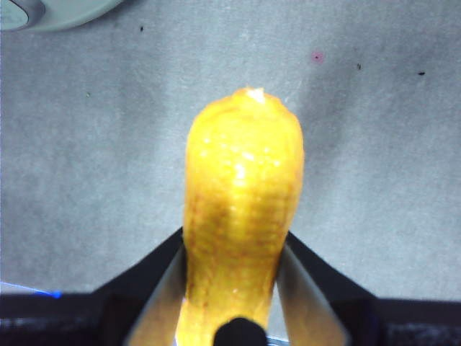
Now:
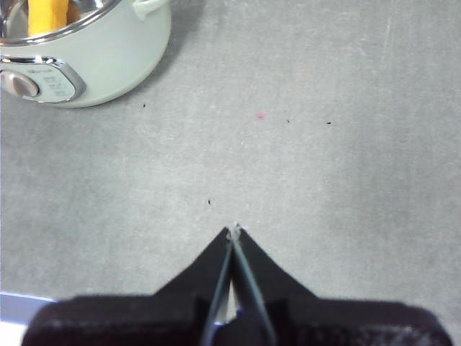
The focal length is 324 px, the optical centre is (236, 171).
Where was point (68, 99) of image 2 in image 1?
[20, 28]
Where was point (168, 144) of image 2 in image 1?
[179, 96]
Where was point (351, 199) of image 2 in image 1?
[436, 195]
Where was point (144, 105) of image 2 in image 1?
[141, 28]
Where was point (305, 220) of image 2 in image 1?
[365, 220]
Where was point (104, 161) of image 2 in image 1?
[90, 117]
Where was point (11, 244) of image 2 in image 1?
out of view
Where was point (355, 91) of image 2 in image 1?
out of view
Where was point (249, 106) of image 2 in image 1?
[301, 37]
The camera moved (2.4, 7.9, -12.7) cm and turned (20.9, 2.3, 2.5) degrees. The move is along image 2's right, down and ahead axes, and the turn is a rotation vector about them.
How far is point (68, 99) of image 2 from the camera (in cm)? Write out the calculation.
Match in image 1: (20, 28)
Lens distortion: small
Without the rotation = (20, 28) rotated by (-20.9, -2.3, -2.5) degrees = (16, 162)
Shift in y = 162 - 99 = 63 px
Pixels from centre = 162 - 171 = -9 px
Depth = (focal length · move down - pixels from centre · move ahead) / shift = (324 · 7.9 - (-9) · (-12.7)) / 63 = (2559.6 - 114.3) / 63 = 2445.3 / 63 = 38.8 cm
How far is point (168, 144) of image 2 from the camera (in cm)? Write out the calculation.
Match in image 1: (179, 96)
Lens distortion: small
Without the rotation = (179, 96) rotated by (-20.9, -2.3, -2.5) degrees = (166, 218)
Shift in y = 218 - 144 = 74 px
Pixels from centre = 218 - 171 = 47 px
Depth = (focal length · move down - pixels from centre · move ahead) / shift = (324 · 7.9 - 47 · (-12.7)) / 74 = (2559.6 - (-596.9)) / 74 = 3156.5 / 74 = 42.7 cm
